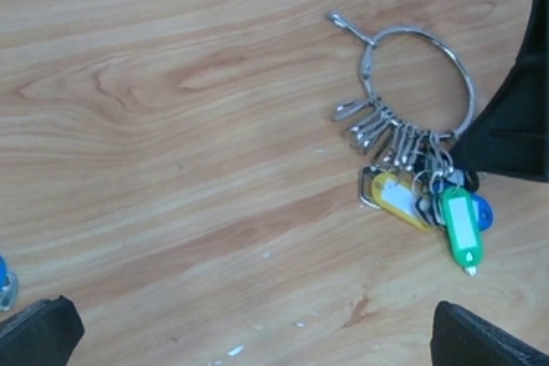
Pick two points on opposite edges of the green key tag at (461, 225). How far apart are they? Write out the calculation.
Physical size ≈ 5.3 cm
Endpoints: (453, 187), (473, 275)
Size in the image = √((473 - 453)² + (275 - 187)²) = 90 px
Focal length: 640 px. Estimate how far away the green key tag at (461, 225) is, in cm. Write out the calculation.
Distance = focal length · physical size / size in the image = 640 · 5.3 / 90 = 37.7 cm
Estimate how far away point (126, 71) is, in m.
0.34
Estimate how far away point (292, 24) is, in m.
0.39
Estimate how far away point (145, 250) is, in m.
0.32
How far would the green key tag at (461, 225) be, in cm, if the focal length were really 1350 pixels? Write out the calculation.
Distance = focal length · physical size / size in the image = 1350 · 5.3 / 90 = 79.5 cm
